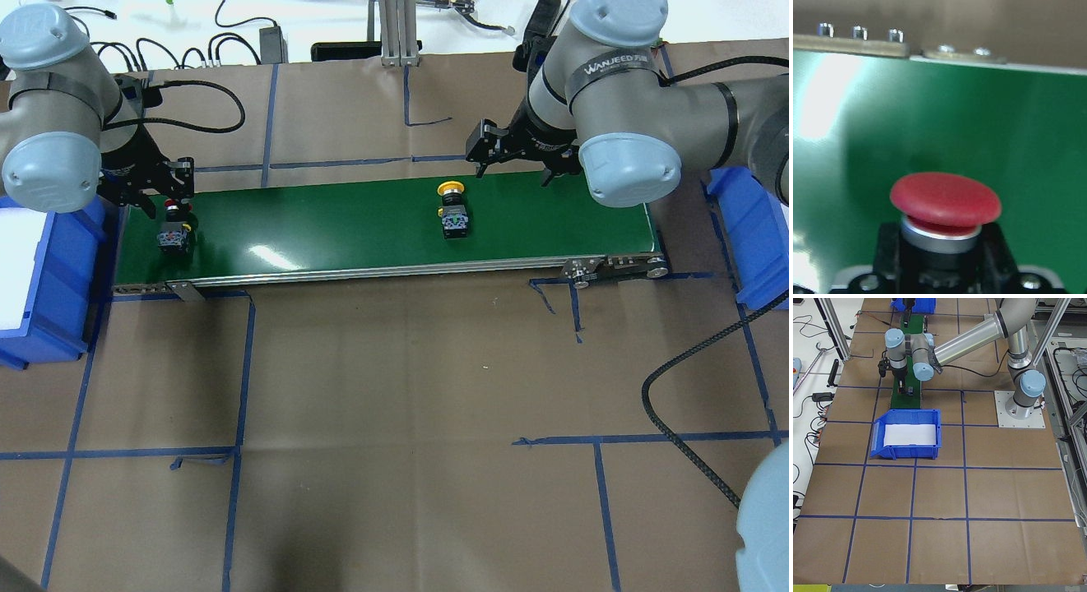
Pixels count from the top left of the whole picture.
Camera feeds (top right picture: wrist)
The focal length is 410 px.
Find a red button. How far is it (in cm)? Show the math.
Location: (945, 201)
Edge pixels: (891, 195), (1000, 205)
Size in the image = √((1000 − 891)² + (205 − 195)²) = 109 px
True size ≈ 4.1 cm
Depth = focal length × true size / size in the image = 410 × 4.1 / 109 = 15.4 cm
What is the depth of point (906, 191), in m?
0.152
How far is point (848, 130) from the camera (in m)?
0.173
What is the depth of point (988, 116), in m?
0.172
